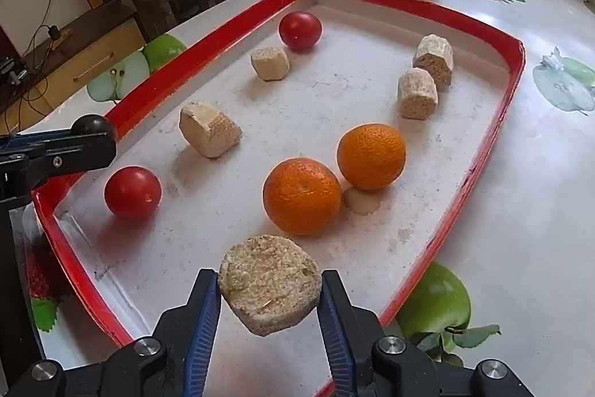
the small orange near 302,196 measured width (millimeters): 35
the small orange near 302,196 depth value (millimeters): 152
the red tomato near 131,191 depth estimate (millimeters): 179
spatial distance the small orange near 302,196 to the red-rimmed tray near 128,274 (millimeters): 104
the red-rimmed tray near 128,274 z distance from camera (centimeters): 17.9
